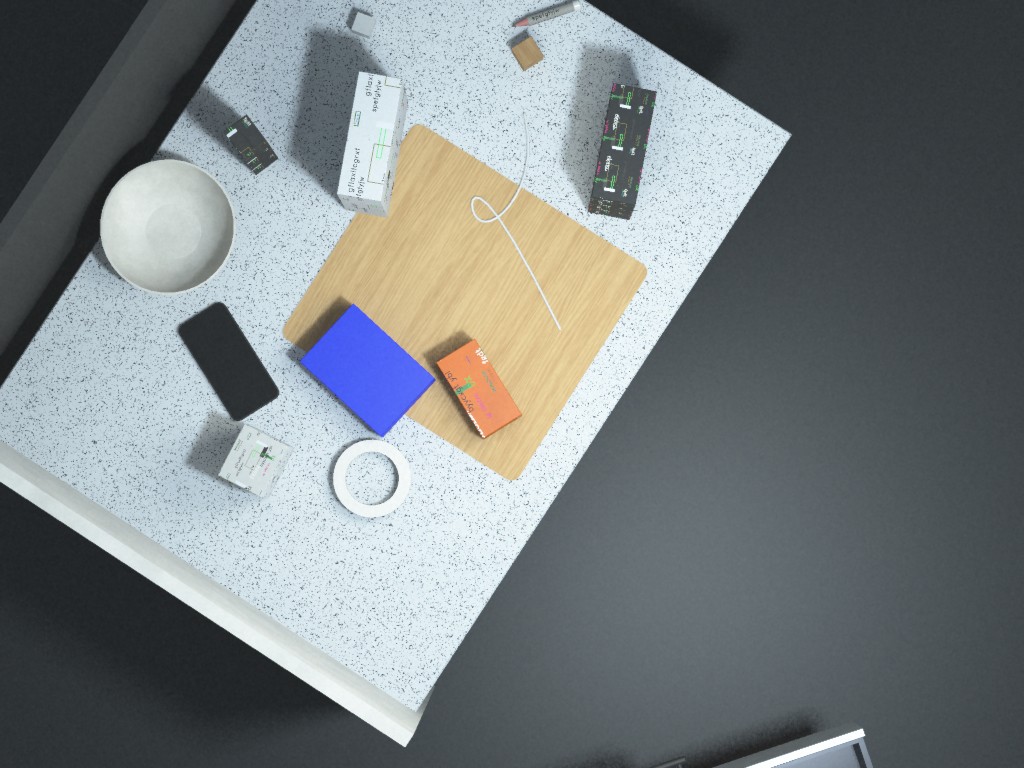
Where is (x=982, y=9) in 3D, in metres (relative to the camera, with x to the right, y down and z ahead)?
(0.786, -0.626, 4.553)

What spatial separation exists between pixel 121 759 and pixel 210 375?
92.5 centimetres

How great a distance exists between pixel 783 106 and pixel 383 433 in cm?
111.5

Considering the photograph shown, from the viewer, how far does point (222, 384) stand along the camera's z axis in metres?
3.855

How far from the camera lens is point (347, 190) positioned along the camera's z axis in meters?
3.668

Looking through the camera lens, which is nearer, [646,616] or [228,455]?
[228,455]

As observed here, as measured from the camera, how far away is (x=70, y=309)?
3.868m

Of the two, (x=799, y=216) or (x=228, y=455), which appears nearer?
(x=228, y=455)

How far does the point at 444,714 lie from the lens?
449.9 centimetres

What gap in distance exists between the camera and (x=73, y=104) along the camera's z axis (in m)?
4.546

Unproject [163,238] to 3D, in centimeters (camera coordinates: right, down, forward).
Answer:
(-49.5, -20.7, 386.9)

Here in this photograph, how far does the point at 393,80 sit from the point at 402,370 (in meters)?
0.410

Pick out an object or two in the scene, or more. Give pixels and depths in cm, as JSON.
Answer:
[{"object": "phone", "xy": [228, 361], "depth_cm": 385.6}]

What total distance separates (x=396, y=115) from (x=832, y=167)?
1.101 meters

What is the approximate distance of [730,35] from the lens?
4.551m

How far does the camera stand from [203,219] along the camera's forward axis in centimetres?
386.8

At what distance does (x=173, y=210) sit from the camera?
12.698ft

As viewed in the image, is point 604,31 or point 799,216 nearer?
point 604,31
